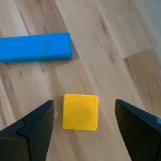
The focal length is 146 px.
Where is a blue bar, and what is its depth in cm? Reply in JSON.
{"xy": [34, 46], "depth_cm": 15.1}
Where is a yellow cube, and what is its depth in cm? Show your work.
Location: (79, 112)
Endpoints: (63, 111), (98, 113)
Size in pixels = √((98 - 63)² + (113 - 111)²) = 35 px
Physical size ≈ 3.4 cm
Depth = focal length · physical size / size in pixels = 146 · 3.4 / 35 = 14.2 cm
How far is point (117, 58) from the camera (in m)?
0.165
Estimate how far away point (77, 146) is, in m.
0.151
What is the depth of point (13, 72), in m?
0.160
